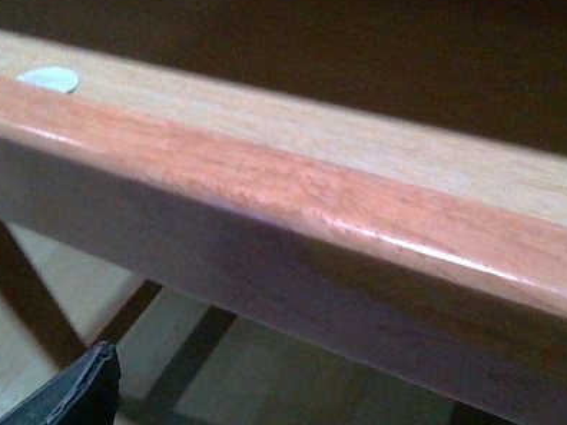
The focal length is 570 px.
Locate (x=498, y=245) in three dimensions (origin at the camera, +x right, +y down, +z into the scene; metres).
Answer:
(0.041, 0.006, 0.107)

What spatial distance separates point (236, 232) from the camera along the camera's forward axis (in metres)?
0.129

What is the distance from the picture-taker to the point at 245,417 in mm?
830

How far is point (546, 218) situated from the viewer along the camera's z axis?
0.445ft

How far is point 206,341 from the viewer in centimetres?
93.0

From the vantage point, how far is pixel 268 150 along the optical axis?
0.132m

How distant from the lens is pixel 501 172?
0.150m

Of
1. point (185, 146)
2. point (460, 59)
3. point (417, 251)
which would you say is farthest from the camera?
point (460, 59)

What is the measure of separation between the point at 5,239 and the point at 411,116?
52.2 cm

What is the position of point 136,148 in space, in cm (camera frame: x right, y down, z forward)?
(-3.5, -1.5, 13.7)

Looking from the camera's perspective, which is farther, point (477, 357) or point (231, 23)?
point (231, 23)

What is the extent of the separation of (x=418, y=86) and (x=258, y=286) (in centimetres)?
8.8

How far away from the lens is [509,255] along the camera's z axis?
105 millimetres

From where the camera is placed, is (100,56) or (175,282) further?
(100,56)

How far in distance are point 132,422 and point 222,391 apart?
0.461 ft

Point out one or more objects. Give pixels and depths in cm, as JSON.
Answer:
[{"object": "pull-out shelf", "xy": [342, 193], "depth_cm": 12.0}]

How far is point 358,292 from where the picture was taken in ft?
0.400

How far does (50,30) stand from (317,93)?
0.121m
